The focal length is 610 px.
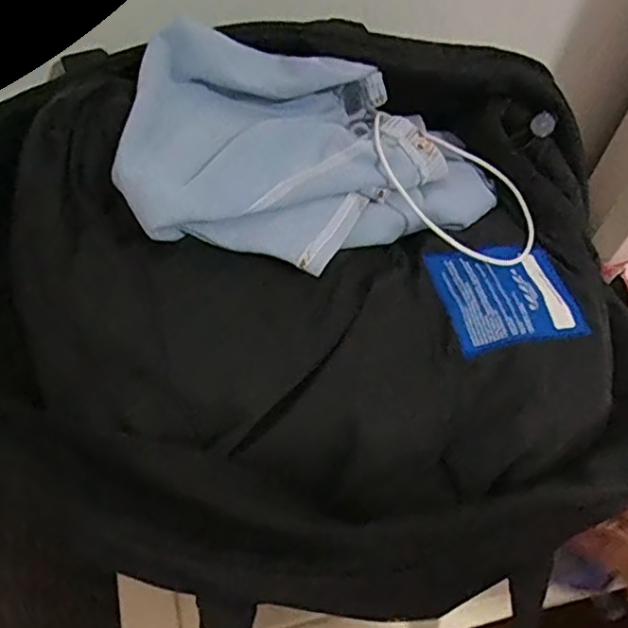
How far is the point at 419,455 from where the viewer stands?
329 mm

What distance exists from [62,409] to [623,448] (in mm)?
336

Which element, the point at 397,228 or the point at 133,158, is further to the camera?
the point at 397,228

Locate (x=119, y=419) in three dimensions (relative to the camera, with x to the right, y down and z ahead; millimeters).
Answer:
(-109, 59, 344)

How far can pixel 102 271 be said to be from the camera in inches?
12.87

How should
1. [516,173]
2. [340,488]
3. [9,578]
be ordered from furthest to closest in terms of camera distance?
1. [9,578]
2. [516,173]
3. [340,488]

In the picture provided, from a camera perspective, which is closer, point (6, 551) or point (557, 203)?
point (557, 203)

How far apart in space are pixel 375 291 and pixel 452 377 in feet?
0.207

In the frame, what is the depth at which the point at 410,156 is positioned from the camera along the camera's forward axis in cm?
38.1

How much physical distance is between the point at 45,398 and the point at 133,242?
11.5 cm

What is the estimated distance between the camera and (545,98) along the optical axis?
0.417 m

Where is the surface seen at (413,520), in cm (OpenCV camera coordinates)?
(5.3, 10.9, 32.3)

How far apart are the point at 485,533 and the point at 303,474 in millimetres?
109

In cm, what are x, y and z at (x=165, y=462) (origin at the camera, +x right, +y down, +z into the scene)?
(-8.0, 8.0, 32.9)

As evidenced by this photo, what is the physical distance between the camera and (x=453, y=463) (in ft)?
1.081

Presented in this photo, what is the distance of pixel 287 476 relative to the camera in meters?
0.318

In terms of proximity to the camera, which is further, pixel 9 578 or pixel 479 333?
pixel 9 578

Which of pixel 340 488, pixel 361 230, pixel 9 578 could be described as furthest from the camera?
pixel 9 578

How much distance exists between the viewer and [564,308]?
0.374m

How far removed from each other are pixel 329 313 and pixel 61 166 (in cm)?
17.2

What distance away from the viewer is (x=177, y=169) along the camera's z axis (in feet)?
1.093

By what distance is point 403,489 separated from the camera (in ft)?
1.064
